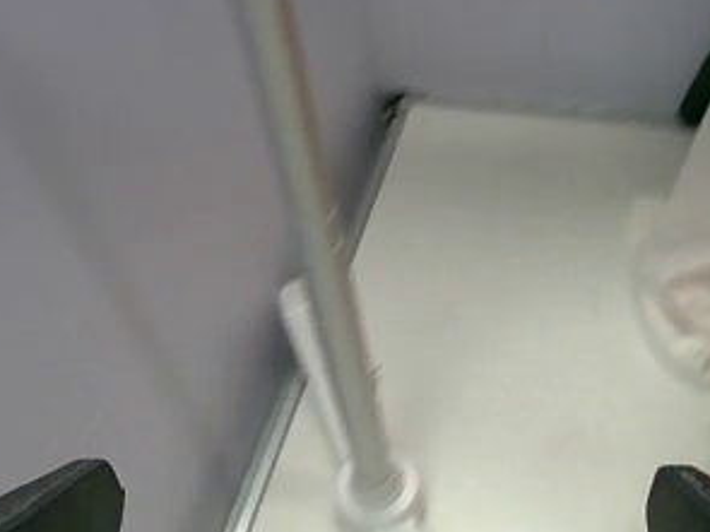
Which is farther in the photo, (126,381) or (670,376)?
(670,376)

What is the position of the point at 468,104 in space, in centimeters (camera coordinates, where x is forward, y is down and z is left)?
(86.0, -14.3, -10.2)

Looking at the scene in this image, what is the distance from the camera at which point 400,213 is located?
783mm

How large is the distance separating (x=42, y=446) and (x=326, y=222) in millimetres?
182

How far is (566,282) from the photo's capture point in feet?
2.313

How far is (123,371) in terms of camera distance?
20.42 inches

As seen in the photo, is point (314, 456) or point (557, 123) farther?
point (557, 123)

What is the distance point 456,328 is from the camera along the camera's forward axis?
696mm

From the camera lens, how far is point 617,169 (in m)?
0.771

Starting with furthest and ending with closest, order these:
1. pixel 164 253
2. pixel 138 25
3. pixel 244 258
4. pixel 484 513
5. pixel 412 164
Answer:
pixel 412 164 → pixel 244 258 → pixel 484 513 → pixel 164 253 → pixel 138 25

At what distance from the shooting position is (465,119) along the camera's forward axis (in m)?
0.845

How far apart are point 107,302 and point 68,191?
65 mm

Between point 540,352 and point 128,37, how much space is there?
1.138 ft

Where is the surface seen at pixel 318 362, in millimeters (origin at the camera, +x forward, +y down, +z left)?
(666, 69, 25)

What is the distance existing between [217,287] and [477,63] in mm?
354

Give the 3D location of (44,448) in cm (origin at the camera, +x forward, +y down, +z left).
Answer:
(45.6, 8.9, 15.0)

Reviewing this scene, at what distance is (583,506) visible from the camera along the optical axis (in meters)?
0.584

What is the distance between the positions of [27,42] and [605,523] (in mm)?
422

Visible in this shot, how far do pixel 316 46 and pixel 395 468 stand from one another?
335 mm

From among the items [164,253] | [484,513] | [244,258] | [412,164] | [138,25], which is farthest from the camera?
[412,164]

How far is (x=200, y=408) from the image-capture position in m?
0.604

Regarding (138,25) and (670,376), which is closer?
(138,25)

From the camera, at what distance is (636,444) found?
0.606m
